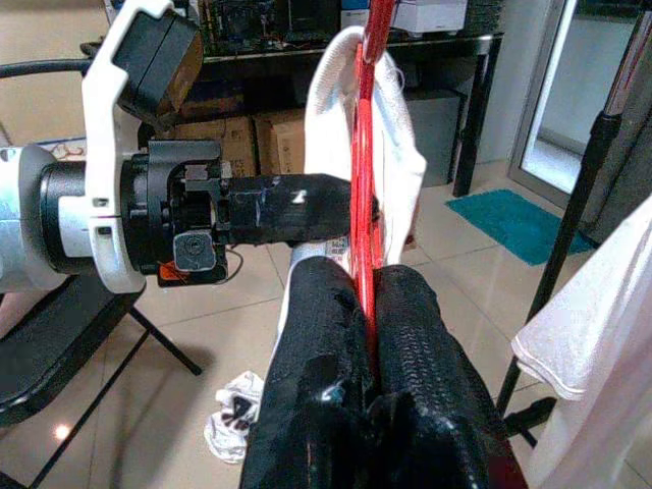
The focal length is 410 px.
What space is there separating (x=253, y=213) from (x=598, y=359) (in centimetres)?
48.4

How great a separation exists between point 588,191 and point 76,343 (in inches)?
37.60

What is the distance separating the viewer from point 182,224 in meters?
0.170

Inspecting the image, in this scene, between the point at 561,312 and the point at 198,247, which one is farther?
the point at 561,312

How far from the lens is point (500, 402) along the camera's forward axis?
891 millimetres

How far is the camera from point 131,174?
166mm

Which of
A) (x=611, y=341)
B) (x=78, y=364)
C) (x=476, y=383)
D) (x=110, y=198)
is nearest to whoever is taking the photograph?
(x=476, y=383)

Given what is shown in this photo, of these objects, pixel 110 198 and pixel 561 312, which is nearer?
pixel 110 198

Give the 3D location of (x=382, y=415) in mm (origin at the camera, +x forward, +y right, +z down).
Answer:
(61, 8, 26)

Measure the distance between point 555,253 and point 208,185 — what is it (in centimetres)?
73.1

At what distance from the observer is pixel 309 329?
0.216 ft

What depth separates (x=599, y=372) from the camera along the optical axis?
48.0 cm

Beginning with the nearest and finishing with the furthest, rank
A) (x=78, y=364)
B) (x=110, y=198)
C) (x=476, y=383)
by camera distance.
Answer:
(x=476, y=383)
(x=110, y=198)
(x=78, y=364)

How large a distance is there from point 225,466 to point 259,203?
0.931 metres

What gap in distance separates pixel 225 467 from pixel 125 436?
25.8 cm

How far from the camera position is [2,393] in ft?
2.261

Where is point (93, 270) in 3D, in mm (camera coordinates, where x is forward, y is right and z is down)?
(178, -102, 13)

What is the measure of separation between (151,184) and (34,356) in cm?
79.2

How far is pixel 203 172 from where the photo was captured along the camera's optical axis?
0.561ft

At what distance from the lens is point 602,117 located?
58.9 cm

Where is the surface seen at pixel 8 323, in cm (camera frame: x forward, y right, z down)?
(80.5, -62.6, 16.2)

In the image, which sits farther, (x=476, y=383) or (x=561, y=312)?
(x=561, y=312)

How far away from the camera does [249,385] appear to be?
1022 mm
